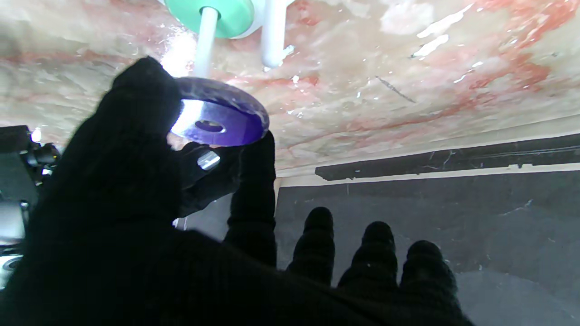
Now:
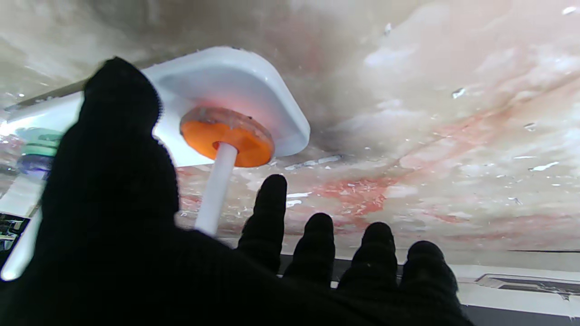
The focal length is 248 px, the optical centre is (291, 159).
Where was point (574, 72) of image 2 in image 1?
out of view
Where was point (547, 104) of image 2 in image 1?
out of view
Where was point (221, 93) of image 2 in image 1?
out of view
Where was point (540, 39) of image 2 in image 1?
out of view
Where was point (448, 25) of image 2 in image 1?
out of view
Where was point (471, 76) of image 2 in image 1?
out of view
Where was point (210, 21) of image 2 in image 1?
out of view
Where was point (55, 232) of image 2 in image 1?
on the gripper
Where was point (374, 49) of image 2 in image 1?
out of view
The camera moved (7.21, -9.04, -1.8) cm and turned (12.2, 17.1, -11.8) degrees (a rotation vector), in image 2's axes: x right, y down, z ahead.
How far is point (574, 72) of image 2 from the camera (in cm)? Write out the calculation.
Match in image 1: out of view, so can't triangulate
Estimated depth ≈ 9.6 cm
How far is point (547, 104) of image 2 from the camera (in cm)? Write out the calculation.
Match in image 1: out of view, so can't triangulate
Estimated depth ≈ 11.4 cm
